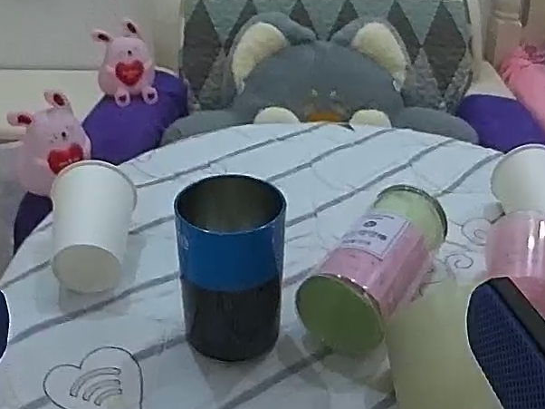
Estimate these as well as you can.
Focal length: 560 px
The estimated width of the white paper cup at pixel (92, 198) is 5.8 cm.
The estimated width of the blue metal cup at pixel (238, 271) is 6.1 cm.
Seen from the camera, the pink cup at pixel (525, 251) lies at a depth of 35.3 cm.
Looking at the blue metal cup at pixel (238, 271) and the white paper cup at pixel (92, 198), the one further back is the white paper cup.
